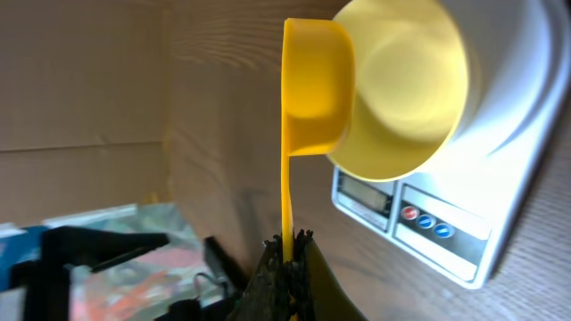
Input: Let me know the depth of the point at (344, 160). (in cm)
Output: 21.5 centimetres.
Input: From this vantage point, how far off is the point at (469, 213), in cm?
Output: 20.0 centimetres.
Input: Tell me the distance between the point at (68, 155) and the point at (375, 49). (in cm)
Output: 84.5 centimetres.
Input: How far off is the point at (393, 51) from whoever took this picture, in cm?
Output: 21.5 centimetres.
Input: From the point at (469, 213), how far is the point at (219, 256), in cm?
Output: 51.1 centimetres.
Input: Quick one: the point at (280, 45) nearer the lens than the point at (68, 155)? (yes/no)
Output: Yes.
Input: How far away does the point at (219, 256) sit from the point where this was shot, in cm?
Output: 60.6 centimetres.
